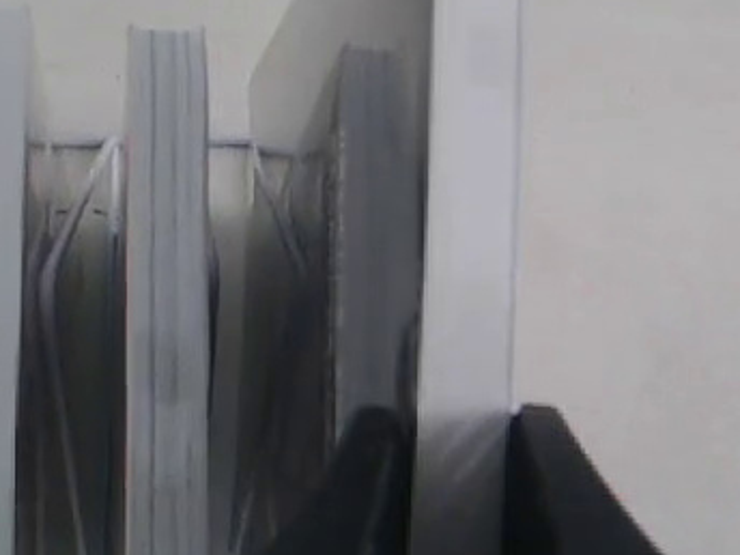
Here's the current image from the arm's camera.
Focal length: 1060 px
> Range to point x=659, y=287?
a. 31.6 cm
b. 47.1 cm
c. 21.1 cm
b
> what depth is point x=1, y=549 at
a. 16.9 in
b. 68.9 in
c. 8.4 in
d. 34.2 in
c
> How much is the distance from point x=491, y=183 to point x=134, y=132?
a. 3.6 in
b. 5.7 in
b
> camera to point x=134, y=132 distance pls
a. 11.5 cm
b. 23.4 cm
b
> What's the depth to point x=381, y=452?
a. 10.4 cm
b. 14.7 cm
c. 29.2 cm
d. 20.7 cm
a
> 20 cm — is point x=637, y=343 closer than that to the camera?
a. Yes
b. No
b
